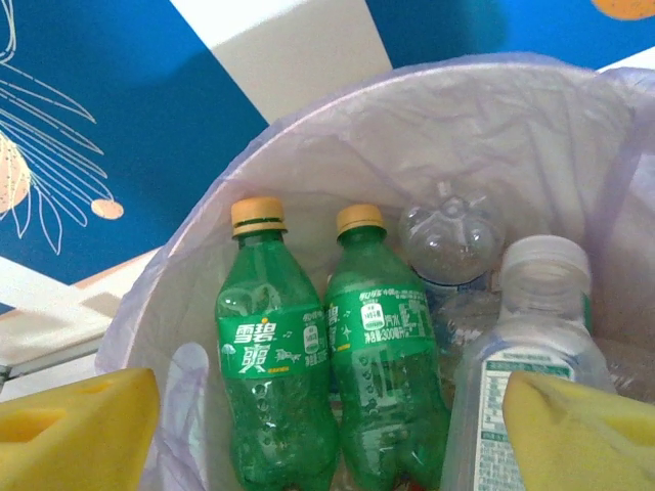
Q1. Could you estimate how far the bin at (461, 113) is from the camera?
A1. approx. 0.208 m

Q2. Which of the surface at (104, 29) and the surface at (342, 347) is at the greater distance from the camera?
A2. the surface at (104, 29)

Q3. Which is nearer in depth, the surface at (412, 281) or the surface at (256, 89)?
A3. the surface at (412, 281)

